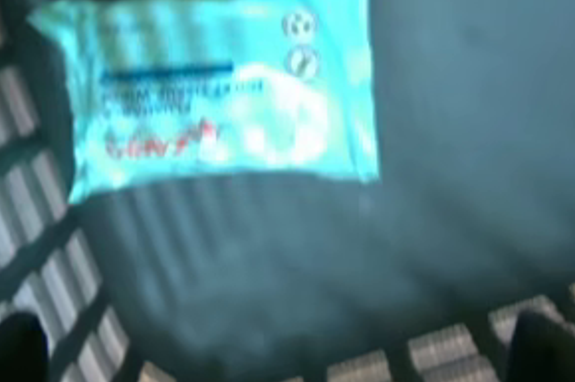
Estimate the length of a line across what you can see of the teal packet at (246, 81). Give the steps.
Physical span ~ 12.0 cm
Opposite edges: (70, 95), (372, 72)
Span in pixels = sqrt((372 - 70)**2 + (95 - 72)**2) = 303 px
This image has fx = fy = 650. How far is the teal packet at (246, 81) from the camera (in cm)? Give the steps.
Depth = focal length * physical span / span in pixels = 650 * 12.0 / 303 = 25.7 cm
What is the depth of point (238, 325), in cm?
28.7
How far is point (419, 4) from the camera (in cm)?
27.1
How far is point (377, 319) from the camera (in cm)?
28.5
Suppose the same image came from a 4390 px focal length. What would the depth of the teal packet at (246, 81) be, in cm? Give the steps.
Depth = focal length * physical span / span in pixels = 4390 * 12.0 / 303 = 173.9 cm
